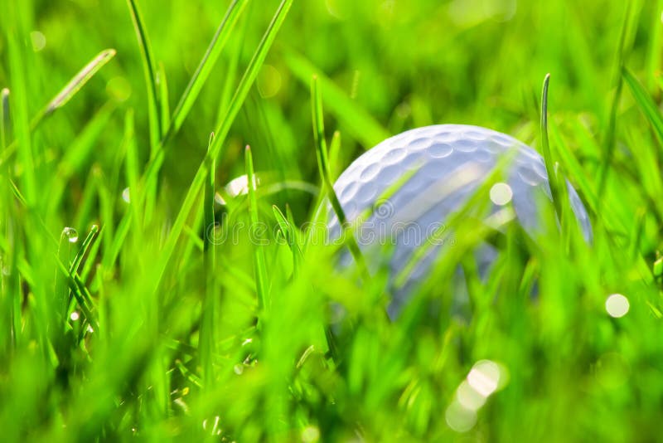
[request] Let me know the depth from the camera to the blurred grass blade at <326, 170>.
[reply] 0.163 m, roughly.
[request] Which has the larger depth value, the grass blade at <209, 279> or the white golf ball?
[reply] The white golf ball is deeper.
